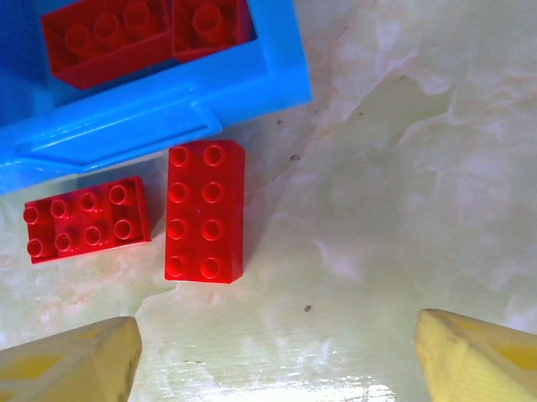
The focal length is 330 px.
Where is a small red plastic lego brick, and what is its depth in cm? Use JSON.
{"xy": [205, 169], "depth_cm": 14.4}
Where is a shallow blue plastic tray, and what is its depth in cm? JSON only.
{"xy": [60, 130], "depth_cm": 12.0}
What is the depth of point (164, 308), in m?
0.167
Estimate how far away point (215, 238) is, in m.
0.138
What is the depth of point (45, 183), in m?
0.183
